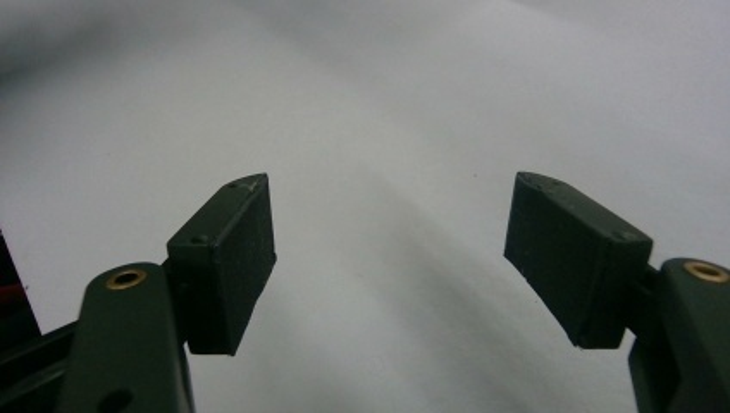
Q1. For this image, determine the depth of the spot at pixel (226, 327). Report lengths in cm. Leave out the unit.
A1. 7

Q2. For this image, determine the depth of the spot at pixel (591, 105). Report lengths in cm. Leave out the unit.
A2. 17

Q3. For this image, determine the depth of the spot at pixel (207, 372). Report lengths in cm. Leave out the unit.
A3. 15

